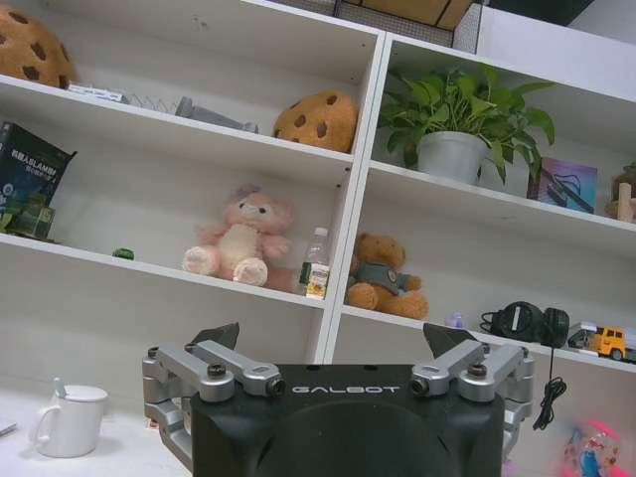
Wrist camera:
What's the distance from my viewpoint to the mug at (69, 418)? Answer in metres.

0.648 metres or so.

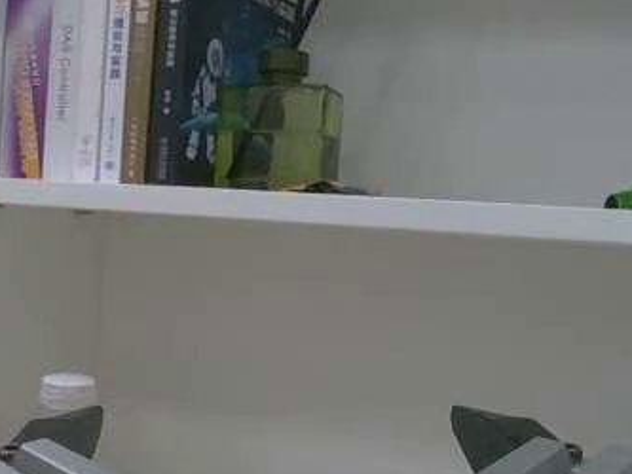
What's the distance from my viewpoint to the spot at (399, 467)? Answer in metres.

0.673 metres or so.

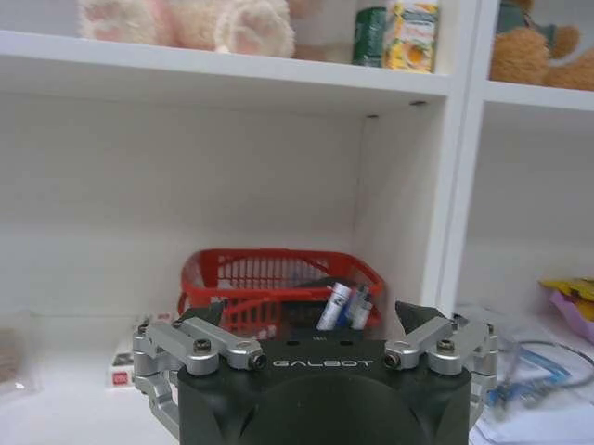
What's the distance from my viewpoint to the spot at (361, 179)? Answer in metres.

0.566 metres or so.

